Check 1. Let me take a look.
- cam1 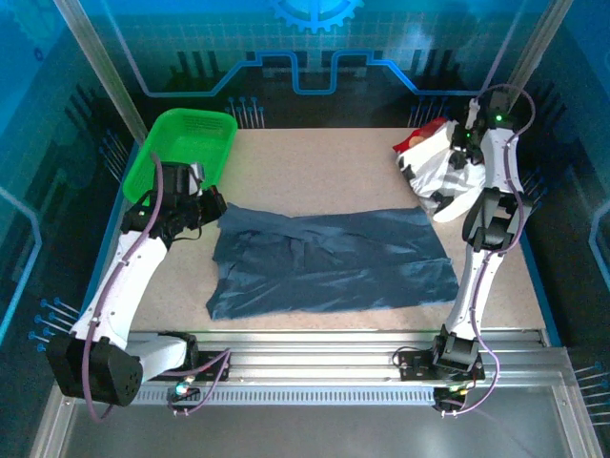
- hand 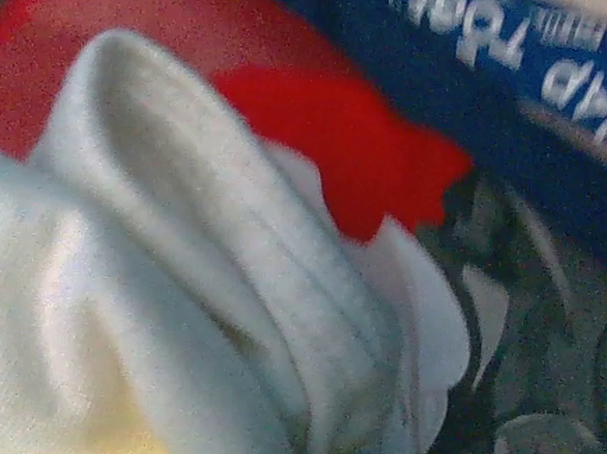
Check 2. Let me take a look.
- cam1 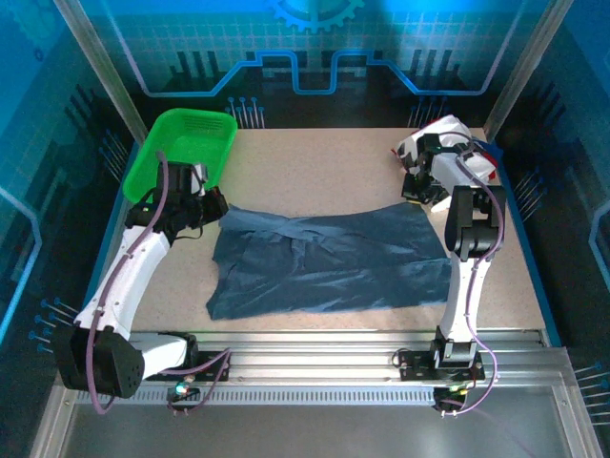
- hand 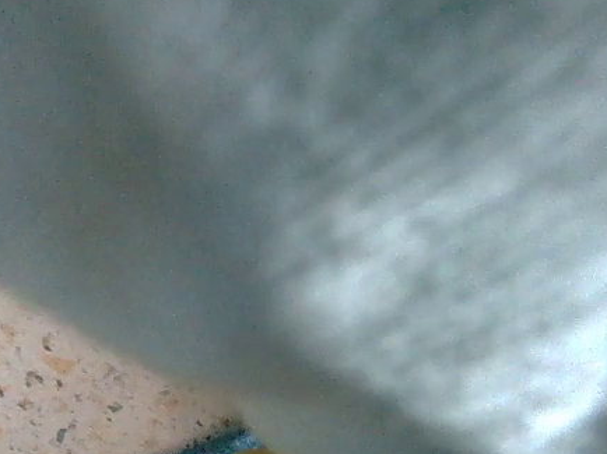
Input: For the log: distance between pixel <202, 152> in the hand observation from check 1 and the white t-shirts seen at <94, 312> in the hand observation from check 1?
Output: 3.1 cm
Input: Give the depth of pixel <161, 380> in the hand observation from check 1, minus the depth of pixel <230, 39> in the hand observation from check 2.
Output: -2.1 cm
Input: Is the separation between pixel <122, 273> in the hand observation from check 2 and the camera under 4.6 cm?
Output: no
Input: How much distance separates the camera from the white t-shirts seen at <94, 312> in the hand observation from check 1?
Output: 6.7 cm
